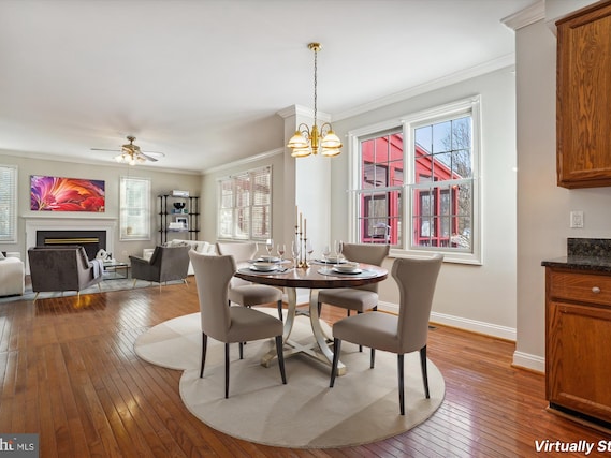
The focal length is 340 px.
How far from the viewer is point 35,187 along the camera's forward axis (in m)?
7.41

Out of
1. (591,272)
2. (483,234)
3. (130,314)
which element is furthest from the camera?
(130,314)

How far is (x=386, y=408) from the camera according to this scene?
82.0 inches

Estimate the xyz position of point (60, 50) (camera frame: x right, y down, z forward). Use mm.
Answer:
(-2216, -1614, 3115)

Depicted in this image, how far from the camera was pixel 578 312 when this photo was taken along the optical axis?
6.23 feet

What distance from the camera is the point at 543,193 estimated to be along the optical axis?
2.58 m

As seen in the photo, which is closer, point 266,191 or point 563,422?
point 563,422

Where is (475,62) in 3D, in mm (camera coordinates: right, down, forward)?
(1682, -1651, 3379)

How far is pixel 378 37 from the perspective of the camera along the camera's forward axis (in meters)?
2.92

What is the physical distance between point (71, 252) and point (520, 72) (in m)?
5.79

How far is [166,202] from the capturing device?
9.19 m

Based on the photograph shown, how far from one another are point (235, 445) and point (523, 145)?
288 centimetres

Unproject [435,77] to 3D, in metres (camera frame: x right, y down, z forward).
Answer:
(1.41, -1.65, 3.71)

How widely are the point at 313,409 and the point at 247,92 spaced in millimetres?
3489

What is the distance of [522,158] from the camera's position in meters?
2.69

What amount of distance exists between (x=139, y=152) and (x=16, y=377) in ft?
13.4

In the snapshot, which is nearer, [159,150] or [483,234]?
[483,234]

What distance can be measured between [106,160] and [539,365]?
348 inches

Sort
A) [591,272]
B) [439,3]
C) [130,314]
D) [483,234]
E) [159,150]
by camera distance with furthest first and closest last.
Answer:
[159,150]
[130,314]
[483,234]
[439,3]
[591,272]

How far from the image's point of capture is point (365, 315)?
2384 millimetres

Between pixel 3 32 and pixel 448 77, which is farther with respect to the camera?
pixel 448 77

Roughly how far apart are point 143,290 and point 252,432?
478cm

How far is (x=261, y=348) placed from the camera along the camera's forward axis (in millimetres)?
3142
